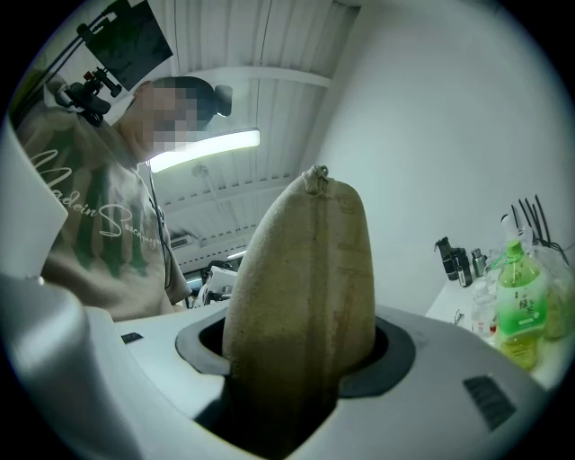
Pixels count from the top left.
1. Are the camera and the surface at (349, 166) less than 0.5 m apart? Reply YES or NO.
NO
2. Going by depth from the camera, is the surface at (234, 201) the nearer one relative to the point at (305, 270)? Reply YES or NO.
NO
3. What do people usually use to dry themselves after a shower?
A towel
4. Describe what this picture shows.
A fisheye view shows a tall beige object rising between the dark-edged parts of a white device, with a person in a printed shirt on the left and a bottle on the right.
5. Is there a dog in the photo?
No, there isn't.
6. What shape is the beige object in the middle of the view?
It is a tall, elongated shape with a rounded top.
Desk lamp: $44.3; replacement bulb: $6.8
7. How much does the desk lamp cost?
$44.3
